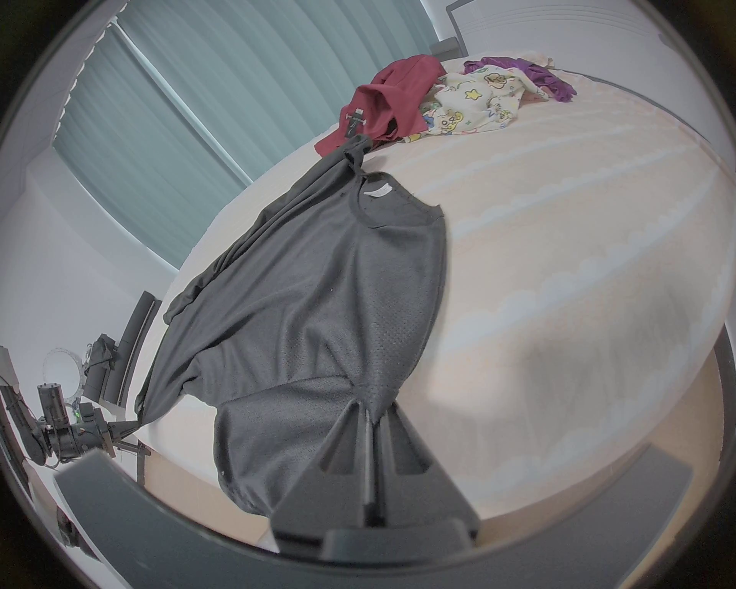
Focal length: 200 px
Input: Where along the depth axis is the point at (322, 331), counting from the camera? A rough figure will do.
Output: 5 inches.
Input: depth of the point at (385, 232)
A rough figure will do.
Output: 6 inches or so.
Input: Nearer to camera: the point at (275, 153), or the point at (227, 270)?
Output: I'd say the point at (227, 270).
Input: Is the camera closer to the point at (497, 349) than to the point at (248, 321)? Yes or no?
Output: Yes.
Input: What's the distance from my viewpoint to the point at (400, 269)? A rough figure will do.
Output: Maybe 5 inches.
Input: how far is the point at (275, 153) from the point at (248, 321) in real life
A rough figure will do.
Output: approx 65 inches
